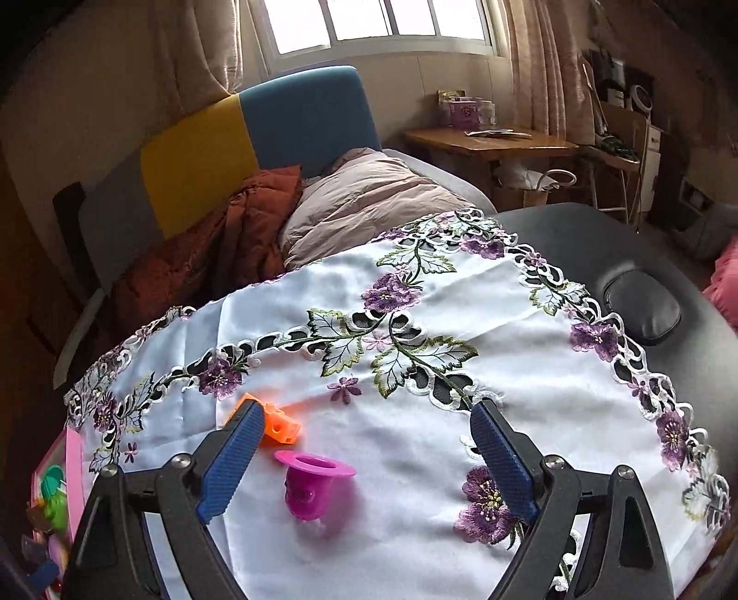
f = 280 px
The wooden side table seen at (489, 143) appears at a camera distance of 67.5 cm.
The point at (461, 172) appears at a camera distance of 74.9 cm.
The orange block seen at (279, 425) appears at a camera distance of 20.7 cm.
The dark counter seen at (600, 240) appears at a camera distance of 32.0 cm.
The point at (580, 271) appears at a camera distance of 28.3 cm.
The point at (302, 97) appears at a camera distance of 63.0 cm.
